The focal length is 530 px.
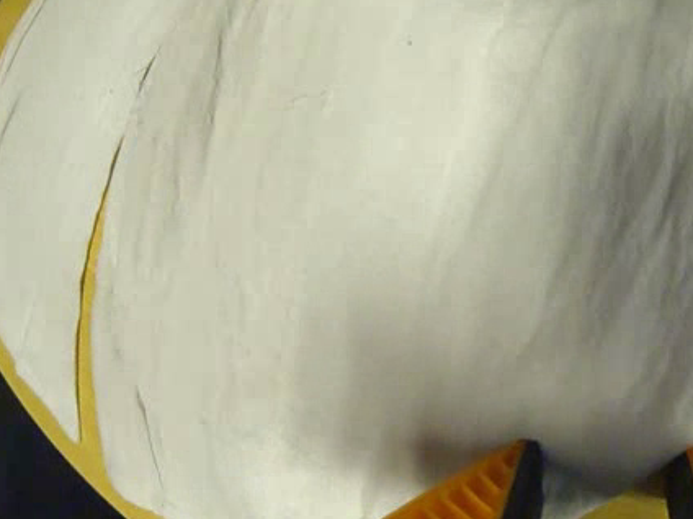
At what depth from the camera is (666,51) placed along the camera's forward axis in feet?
0.325

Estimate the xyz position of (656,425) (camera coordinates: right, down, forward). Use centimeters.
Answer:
(7.4, 5.0, 11.0)

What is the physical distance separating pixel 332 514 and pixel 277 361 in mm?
65

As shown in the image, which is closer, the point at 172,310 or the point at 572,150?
the point at 572,150

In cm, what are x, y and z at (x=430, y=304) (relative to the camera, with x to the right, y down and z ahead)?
(2.2, 1.4, 13.9)

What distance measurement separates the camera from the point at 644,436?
0.368 feet

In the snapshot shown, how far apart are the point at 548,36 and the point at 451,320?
0.288 ft

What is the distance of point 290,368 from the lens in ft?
0.540

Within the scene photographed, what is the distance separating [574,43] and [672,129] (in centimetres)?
3.6

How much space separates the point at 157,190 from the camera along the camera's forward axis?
189 mm

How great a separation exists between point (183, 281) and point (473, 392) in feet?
0.358

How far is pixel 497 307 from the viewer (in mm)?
129

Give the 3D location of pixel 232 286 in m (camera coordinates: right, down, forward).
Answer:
(-0.039, 0.010, 0.172)

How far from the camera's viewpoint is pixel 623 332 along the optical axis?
0.363 feet

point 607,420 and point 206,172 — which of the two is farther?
point 206,172

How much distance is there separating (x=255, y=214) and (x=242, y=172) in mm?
16

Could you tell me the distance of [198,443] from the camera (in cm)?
19.3

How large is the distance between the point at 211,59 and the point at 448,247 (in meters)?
0.116

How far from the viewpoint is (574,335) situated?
11.7 cm

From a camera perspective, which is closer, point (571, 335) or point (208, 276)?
point (571, 335)

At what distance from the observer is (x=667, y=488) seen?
108 mm
